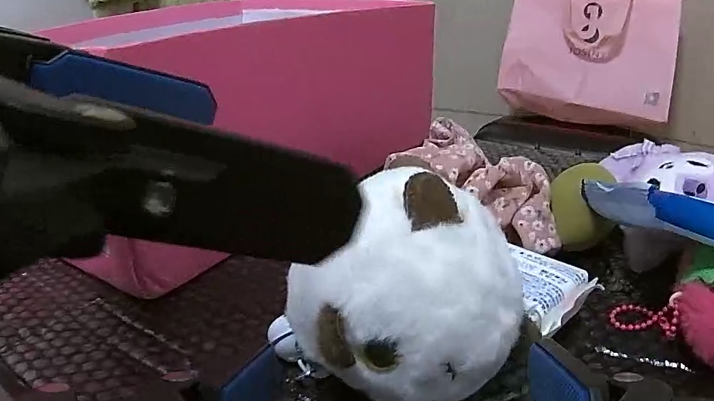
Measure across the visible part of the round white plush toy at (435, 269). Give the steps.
Physical size ≈ 6.3 cm
Opposite edges: (343, 380), (486, 208)
Size in the image = √((486 − 343)² + (380 − 208)²) = 224 px
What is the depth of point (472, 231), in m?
0.154
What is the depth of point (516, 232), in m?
0.253
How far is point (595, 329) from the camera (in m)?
0.215
